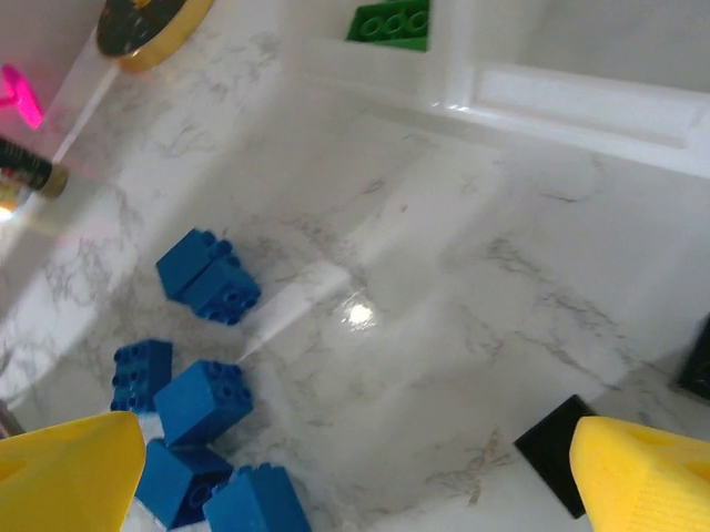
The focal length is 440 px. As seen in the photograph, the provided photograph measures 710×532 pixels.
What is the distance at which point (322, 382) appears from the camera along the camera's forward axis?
0.793 feet

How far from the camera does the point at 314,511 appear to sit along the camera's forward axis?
0.727 ft

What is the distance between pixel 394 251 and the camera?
246mm

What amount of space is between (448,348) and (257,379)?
117mm

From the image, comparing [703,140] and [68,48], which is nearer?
[703,140]

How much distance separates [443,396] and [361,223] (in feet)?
0.360

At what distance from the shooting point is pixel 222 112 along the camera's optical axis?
35.4cm

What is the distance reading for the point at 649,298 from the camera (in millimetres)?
184

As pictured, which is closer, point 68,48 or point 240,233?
point 240,233

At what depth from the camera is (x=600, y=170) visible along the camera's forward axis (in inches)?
8.22

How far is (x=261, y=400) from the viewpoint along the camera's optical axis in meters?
0.256

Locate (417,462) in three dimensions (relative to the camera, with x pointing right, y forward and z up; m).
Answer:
(0.030, 0.207, -0.092)

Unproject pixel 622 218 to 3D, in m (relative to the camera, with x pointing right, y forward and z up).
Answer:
(0.123, 0.198, 0.023)

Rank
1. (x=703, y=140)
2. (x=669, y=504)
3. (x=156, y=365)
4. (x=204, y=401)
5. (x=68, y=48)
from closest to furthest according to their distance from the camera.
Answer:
1. (x=669, y=504)
2. (x=703, y=140)
3. (x=204, y=401)
4. (x=156, y=365)
5. (x=68, y=48)

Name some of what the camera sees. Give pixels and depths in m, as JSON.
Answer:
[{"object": "black lego", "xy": [555, 449], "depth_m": 0.164}]

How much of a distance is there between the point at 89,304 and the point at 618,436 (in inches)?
15.19

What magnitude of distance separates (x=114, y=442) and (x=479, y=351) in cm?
16.5

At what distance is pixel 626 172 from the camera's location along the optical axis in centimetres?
20.3
